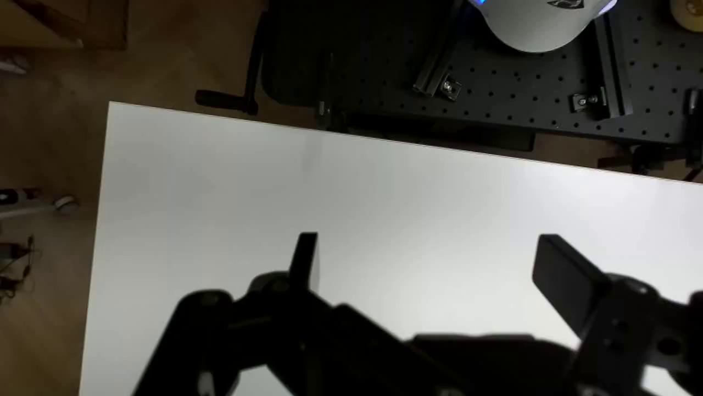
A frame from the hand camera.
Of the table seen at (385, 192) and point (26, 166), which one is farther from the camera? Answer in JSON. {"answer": "point (26, 166)"}
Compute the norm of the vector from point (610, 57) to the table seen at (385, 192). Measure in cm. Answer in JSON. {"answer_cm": 36}
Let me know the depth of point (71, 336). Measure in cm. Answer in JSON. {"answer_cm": 157}
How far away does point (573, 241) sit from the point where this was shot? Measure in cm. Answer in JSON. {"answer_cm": 60}
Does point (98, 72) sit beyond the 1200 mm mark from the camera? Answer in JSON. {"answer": true}
